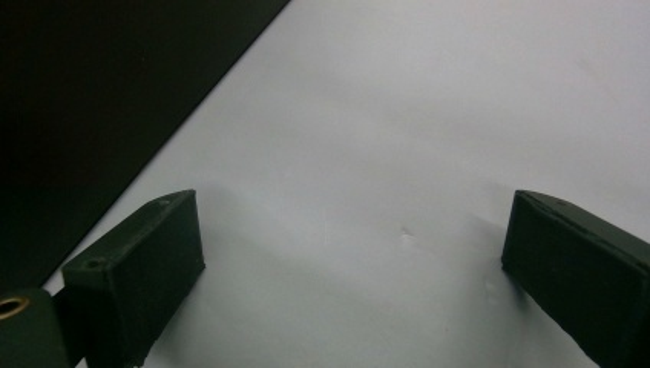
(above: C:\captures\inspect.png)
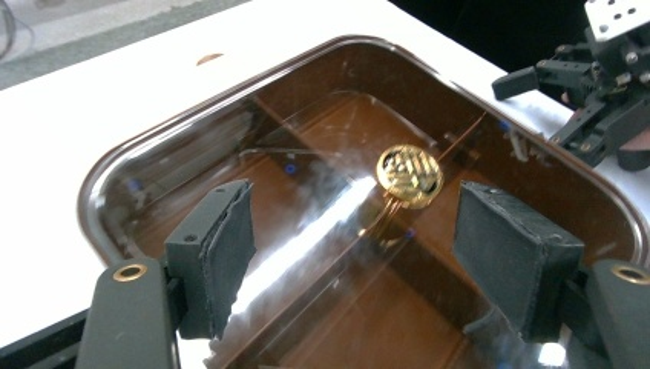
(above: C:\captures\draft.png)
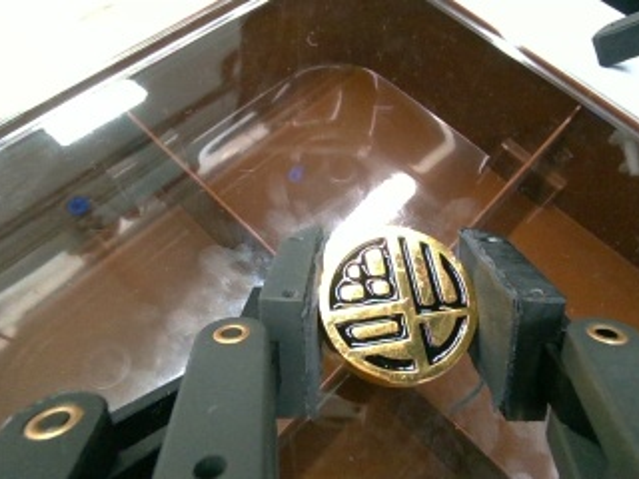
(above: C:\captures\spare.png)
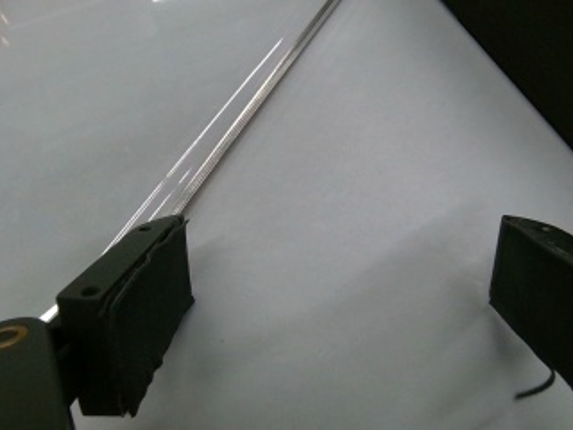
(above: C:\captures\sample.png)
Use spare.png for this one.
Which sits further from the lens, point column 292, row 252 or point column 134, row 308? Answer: Point column 134, row 308
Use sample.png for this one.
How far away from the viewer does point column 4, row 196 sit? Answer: 11.7 centimetres
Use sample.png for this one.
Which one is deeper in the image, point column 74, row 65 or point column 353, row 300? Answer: Point column 74, row 65
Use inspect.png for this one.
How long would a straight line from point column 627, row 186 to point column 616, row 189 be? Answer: 0.4 centimetres
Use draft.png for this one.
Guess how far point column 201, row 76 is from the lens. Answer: 33.8 centimetres
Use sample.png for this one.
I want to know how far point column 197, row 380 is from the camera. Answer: 9.7 centimetres
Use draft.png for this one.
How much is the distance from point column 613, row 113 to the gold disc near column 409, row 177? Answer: 20.4 centimetres
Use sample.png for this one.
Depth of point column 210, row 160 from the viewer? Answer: 12.0 centimetres
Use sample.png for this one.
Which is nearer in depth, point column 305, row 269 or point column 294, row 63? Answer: Point column 305, row 269
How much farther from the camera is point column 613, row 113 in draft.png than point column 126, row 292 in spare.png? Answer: 6.8 centimetres
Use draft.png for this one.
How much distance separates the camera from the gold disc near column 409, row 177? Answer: 16.1 centimetres
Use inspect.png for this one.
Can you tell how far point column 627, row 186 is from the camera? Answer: 11.6 centimetres
